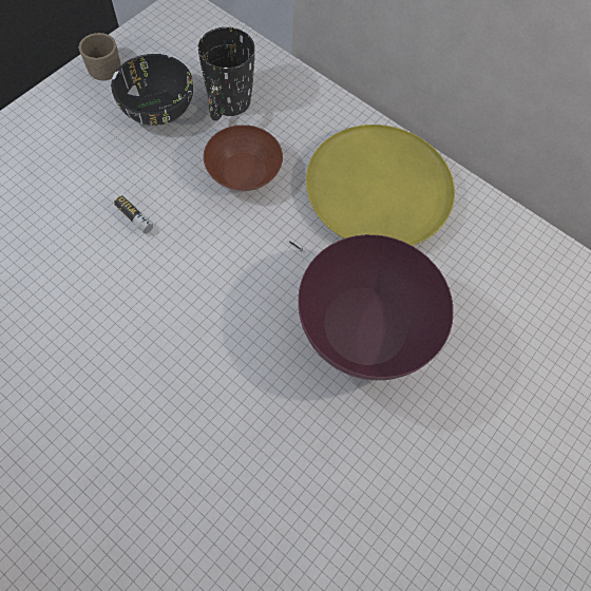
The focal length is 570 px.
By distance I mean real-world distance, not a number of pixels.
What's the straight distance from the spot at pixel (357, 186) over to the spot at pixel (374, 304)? 0.19m
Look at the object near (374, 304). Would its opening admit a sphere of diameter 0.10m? yes
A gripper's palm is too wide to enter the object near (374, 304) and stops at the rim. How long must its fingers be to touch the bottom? 0.08m
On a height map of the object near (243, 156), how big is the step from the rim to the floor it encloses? 0.03m
